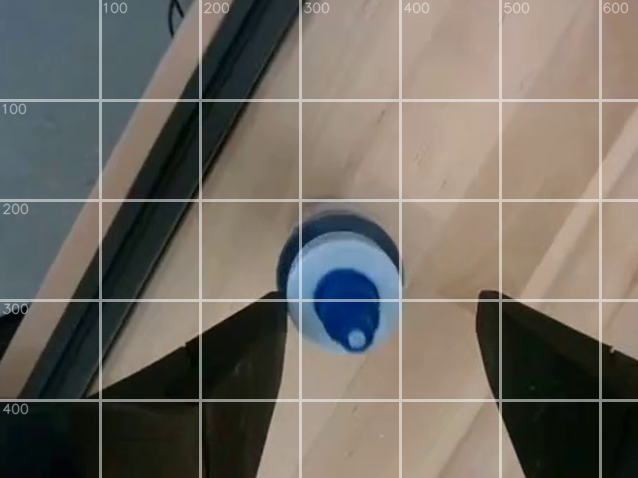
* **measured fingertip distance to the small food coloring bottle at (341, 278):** 2 cm
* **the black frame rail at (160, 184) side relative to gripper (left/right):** left
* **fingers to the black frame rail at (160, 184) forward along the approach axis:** 7 cm
